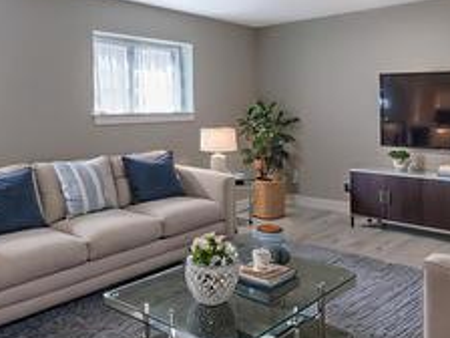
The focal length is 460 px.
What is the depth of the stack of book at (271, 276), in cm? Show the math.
Opposite edges: (238, 276), (295, 276)
Physical size ≈ 28.8 cm
Size in the image = 295 − 238 = 57 px
Depth = focal length × physical size / size in the image = 460 × 28.8 / 57 = 232.4 cm
